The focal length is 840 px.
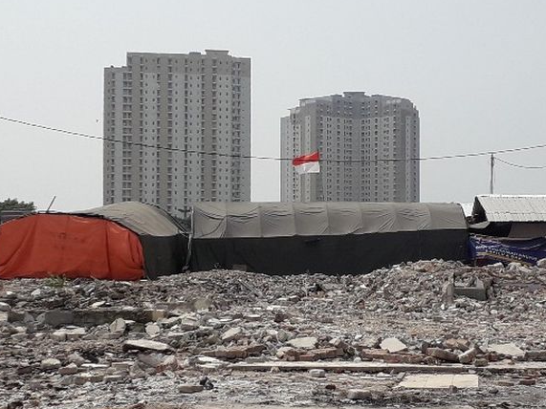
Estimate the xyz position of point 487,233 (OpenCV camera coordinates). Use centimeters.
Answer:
(827, 113, 3238)

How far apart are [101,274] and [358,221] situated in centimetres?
975

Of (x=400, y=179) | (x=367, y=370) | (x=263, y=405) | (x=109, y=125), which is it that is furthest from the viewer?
(x=400, y=179)

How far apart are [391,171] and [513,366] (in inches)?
1889

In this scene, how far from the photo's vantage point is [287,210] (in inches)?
1171

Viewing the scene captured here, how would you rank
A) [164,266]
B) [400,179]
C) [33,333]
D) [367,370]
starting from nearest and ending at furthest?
[367,370] → [33,333] → [164,266] → [400,179]

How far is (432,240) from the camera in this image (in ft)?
96.5

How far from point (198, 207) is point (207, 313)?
558 inches

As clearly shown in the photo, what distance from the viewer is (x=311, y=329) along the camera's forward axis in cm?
1381

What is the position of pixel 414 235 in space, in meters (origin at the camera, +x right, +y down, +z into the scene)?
(4.94, 1.08, 29.32)

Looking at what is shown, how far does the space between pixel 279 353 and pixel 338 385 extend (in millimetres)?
2091

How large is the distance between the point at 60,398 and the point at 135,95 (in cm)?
3969

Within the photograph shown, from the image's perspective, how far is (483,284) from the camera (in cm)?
1973

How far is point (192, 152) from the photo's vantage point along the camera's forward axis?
4348 cm

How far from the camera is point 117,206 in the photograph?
26460 mm

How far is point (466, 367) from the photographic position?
32.9 ft

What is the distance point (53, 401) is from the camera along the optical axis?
27.4 feet

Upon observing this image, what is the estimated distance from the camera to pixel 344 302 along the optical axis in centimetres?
2003

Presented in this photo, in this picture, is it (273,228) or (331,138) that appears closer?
(273,228)

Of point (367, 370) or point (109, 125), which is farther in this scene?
point (109, 125)

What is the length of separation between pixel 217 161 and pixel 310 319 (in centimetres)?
3281

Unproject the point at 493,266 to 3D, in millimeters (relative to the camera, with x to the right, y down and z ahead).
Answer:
(6742, 1884, 25591)

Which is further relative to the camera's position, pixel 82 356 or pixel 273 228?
pixel 273 228
